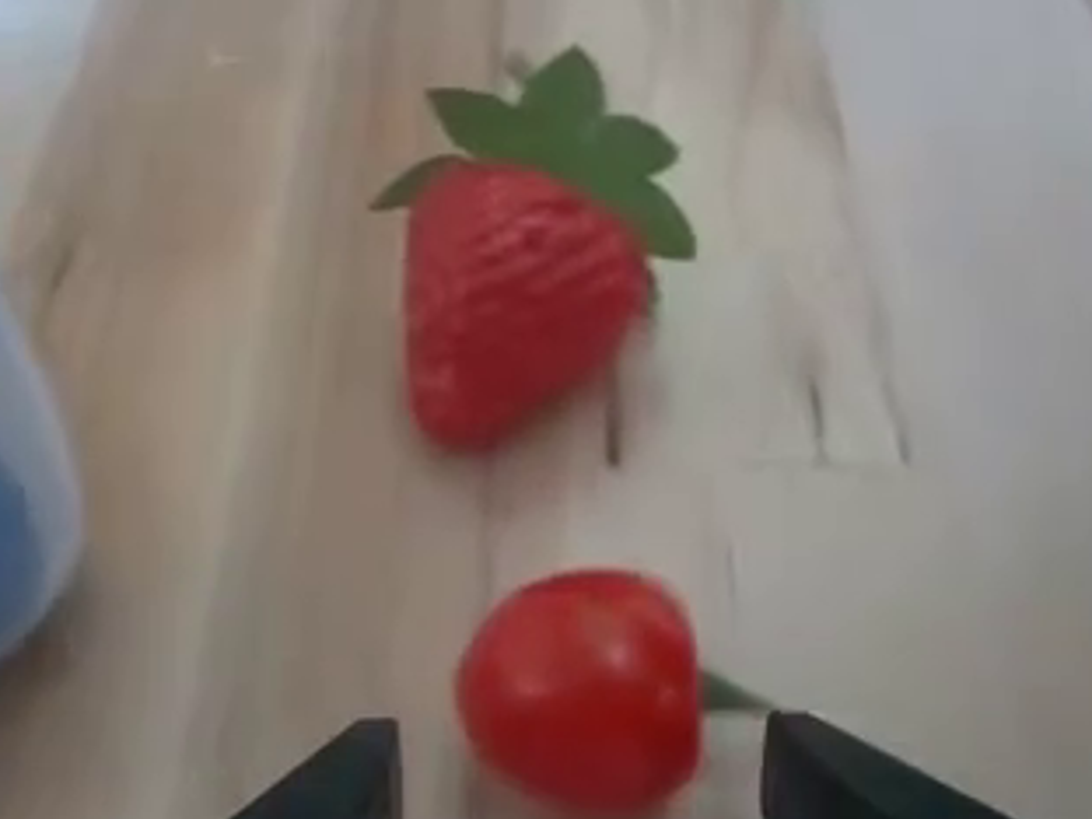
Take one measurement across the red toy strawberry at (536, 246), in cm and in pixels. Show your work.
Physical size: about 3.6 cm
Edges: (406, 272), (684, 217)
Size in the image = sqrt((684 - 406)^2 + (272 - 217)^2) = 283 px
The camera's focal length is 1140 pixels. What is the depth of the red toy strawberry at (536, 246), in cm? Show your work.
Depth = focal length * physical size / size in the image = 1140 * 3.6 / 283 = 14.5 cm
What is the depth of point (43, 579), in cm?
12.7
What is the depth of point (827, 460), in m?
0.145
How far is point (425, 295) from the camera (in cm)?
14.0
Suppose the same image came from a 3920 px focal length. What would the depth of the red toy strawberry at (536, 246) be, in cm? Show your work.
Depth = focal length * physical size / size in the image = 3920 * 3.6 / 283 = 49.9 cm
